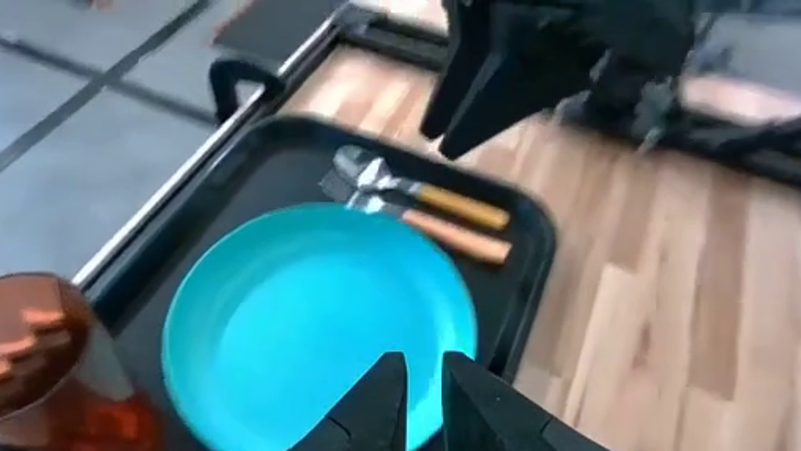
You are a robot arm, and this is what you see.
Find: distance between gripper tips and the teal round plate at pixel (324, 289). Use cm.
It's 37.2 cm.
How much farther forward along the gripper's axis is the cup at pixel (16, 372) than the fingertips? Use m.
0.177 m along the approach axis.
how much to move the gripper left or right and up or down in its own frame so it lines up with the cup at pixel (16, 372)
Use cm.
The alignment correction needed for the cup at pixel (16, 372) in the gripper's own frame is 23.6 cm to the left and 9.9 cm down.
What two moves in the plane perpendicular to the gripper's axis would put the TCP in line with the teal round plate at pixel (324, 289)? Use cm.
It's 6.5 cm to the left and 10.7 cm down.
